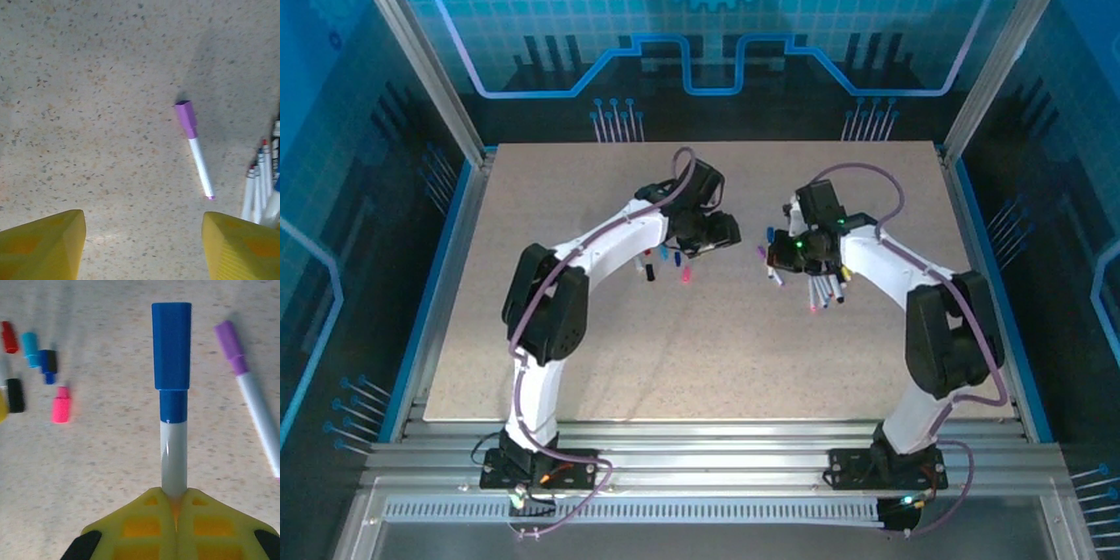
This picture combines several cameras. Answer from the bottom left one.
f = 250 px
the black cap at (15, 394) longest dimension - 3.9 cm.
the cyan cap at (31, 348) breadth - 1.6 cm.
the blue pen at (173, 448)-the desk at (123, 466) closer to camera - The blue pen.
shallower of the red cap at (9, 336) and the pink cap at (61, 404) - The pink cap.
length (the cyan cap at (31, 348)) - 3.7 cm.
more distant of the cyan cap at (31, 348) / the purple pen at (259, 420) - The cyan cap.
